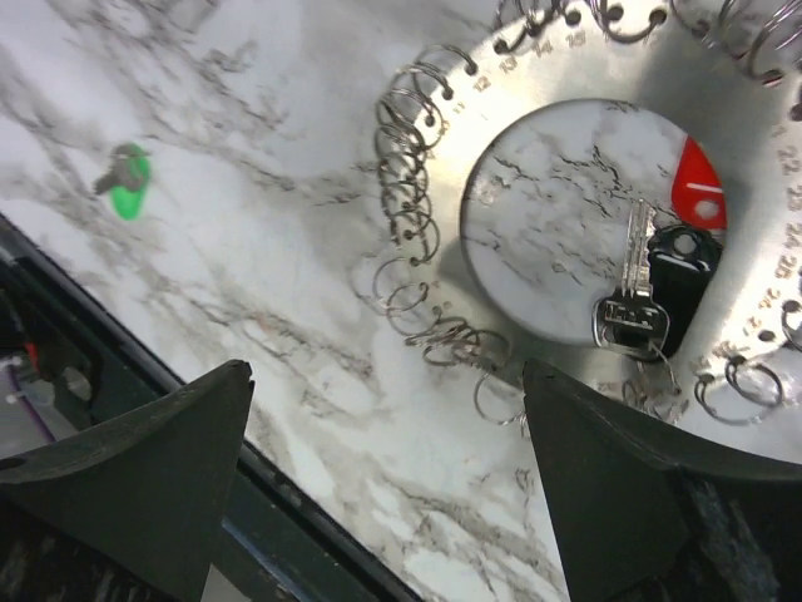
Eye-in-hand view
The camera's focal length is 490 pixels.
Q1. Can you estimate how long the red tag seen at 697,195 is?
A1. close to 2.4 cm

